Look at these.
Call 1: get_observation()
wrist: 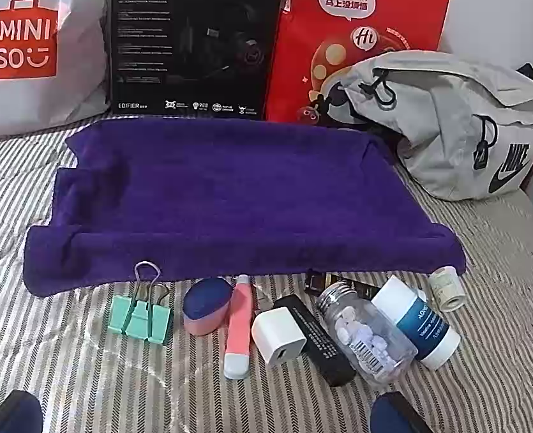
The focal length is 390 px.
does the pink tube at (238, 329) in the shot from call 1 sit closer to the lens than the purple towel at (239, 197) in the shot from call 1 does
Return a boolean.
True
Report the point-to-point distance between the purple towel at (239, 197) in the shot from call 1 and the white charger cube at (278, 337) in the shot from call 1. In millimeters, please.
180
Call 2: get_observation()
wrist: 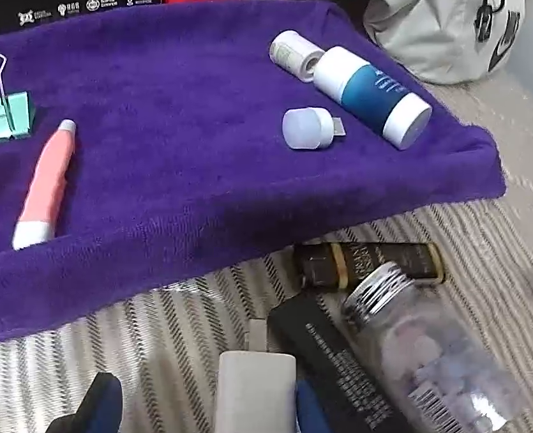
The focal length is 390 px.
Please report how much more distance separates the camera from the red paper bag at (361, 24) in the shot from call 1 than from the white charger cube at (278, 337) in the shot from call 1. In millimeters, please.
212
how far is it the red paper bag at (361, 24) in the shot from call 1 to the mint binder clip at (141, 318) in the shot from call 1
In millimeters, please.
435
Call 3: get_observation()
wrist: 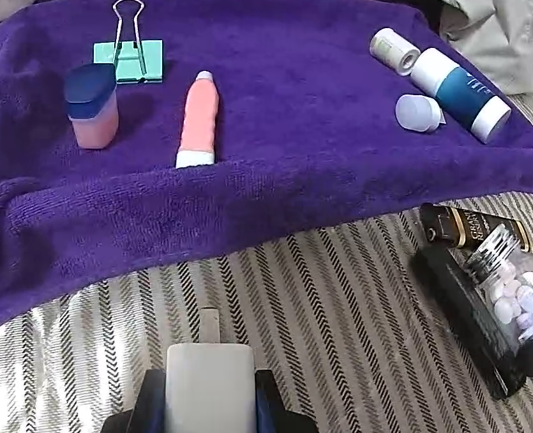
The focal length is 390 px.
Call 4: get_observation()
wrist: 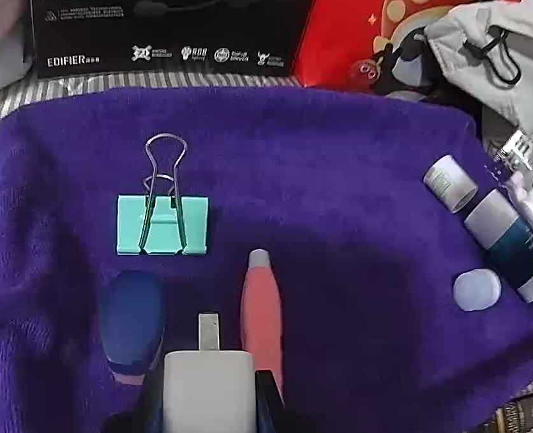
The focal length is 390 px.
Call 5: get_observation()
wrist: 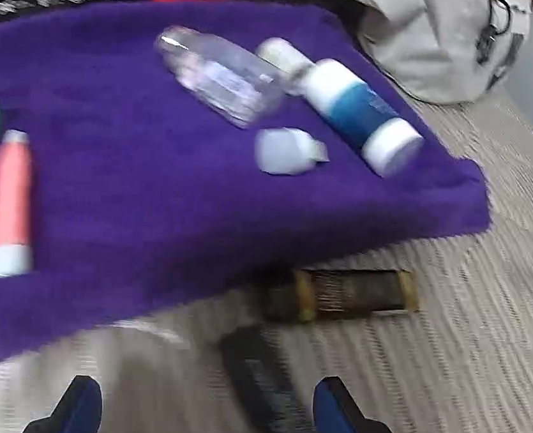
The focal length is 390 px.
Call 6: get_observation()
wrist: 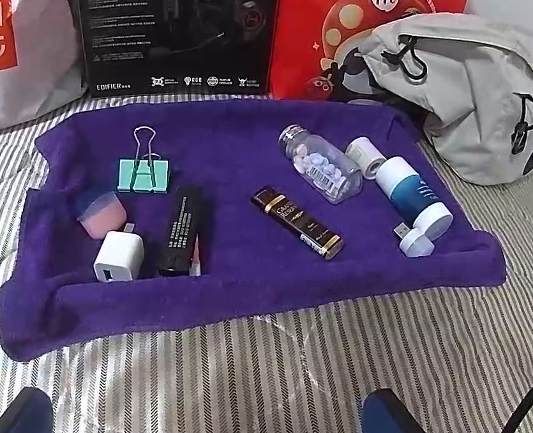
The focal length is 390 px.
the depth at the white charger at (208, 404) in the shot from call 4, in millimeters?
92
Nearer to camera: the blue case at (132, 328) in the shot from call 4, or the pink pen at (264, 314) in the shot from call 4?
blue case
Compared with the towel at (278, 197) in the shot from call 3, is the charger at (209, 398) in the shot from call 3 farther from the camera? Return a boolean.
False
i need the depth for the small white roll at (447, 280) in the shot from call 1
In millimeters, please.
322
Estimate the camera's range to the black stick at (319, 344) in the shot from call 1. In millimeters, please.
264
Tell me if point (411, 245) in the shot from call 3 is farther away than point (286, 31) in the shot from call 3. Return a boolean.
False
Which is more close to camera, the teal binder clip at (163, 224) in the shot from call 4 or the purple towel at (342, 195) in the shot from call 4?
teal binder clip
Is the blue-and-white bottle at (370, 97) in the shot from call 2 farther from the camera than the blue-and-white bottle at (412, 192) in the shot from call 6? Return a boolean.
False
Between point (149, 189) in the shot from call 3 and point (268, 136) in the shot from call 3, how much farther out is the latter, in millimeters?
78
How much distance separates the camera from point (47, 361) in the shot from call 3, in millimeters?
114
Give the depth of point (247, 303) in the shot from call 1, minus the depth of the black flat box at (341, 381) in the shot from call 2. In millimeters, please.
147
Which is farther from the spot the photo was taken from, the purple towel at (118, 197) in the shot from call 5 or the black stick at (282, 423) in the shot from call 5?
purple towel
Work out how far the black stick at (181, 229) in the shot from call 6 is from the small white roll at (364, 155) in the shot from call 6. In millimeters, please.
190
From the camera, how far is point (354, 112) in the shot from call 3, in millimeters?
236
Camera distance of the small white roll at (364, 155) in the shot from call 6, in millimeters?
359
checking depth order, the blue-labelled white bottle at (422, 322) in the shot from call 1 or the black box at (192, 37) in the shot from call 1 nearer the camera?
blue-labelled white bottle
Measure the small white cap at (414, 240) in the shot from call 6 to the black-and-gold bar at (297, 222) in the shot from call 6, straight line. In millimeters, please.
96
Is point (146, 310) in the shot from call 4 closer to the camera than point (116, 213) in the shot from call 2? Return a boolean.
True
